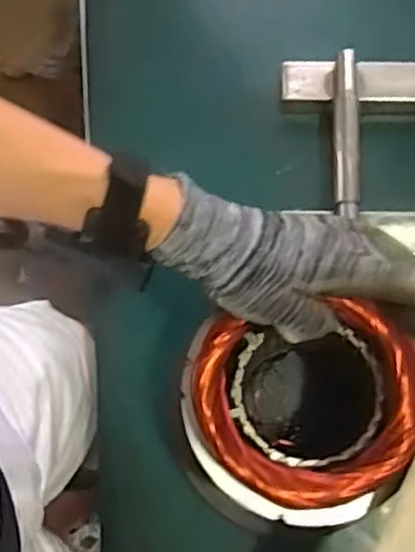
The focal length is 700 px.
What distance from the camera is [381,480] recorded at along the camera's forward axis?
390 millimetres

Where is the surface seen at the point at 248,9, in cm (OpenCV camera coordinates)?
(3.8, -24.4, 64.1)

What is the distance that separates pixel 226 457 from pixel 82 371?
26.7 cm

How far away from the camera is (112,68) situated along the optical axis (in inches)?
25.97

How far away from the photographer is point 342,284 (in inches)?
15.50

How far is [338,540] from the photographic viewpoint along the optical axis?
0.55 metres

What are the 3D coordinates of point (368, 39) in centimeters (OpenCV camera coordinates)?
(14.9, -21.9, 64.6)

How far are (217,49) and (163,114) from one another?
0.252 feet

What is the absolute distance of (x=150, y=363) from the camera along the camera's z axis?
1.956 feet

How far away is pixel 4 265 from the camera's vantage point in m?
1.32

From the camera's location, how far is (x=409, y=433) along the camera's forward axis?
39.5 cm

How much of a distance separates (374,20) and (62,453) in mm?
488

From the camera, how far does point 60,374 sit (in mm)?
617

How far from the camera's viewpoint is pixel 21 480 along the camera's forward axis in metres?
0.50

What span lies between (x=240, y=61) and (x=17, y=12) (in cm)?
54.2

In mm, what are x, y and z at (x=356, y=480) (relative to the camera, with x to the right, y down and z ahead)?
(83, 114, 390)

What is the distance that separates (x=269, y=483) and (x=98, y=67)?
1.412 feet
